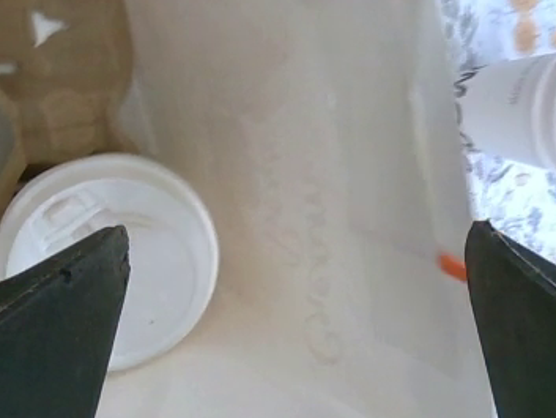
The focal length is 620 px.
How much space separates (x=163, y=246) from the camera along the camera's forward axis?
10.02 inches

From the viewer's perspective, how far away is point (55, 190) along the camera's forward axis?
0.235 metres

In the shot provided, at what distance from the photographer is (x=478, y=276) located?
0.140 meters

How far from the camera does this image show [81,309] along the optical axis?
122mm

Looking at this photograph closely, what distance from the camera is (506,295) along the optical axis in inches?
4.79

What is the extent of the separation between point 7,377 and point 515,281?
8.8 centimetres

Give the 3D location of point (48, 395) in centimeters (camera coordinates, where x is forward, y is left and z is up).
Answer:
(10.8, 3.9, -3.1)

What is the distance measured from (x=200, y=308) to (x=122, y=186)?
0.207 feet

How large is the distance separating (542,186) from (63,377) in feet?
1.667

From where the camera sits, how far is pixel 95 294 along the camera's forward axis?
0.130 m

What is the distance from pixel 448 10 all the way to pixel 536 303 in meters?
0.408

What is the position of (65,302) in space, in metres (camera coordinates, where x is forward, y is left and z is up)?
(0.114, 0.038, -0.016)

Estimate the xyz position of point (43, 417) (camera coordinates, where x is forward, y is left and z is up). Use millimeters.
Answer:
(107, 39, -34)

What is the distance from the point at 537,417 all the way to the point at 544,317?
0.018 metres

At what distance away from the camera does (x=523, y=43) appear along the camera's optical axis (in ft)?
1.653

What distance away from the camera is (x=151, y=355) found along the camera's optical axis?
26.0cm

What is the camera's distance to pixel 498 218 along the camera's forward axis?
1.718ft

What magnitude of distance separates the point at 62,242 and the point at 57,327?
0.135m
